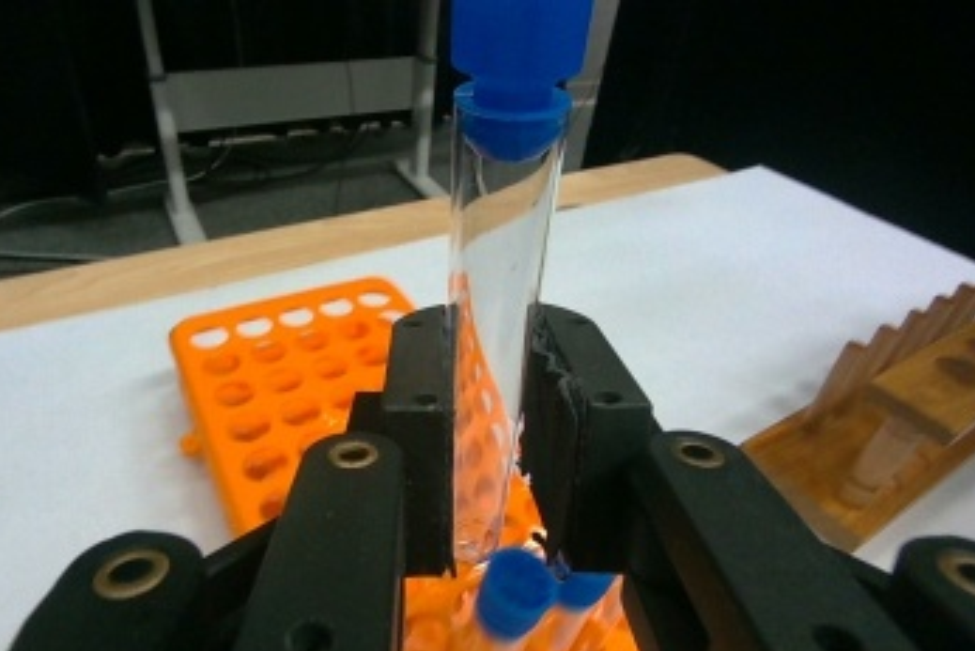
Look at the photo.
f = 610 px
Which one's further back, the blue-capped tube seen at 519,38 or the blue cap seen at 517,598? Answer: the blue cap
The blue cap seen at 517,598 to the blue-capped tube seen at 519,38, how far? [cm] Answer: 11.3 centimetres
need width of the blue cap seen at 517,598
[cm] Answer: 1.4 centimetres
